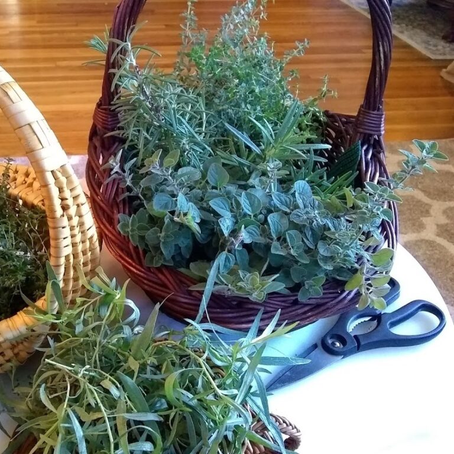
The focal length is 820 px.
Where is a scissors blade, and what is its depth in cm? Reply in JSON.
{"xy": [303, 369], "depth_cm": 78.4}
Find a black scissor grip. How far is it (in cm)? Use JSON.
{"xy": [397, 320], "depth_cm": 83.7}
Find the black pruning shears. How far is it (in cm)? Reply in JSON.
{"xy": [360, 336], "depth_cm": 81.4}
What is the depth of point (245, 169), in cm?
81.6
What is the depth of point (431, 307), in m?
0.85
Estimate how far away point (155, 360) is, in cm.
66.8
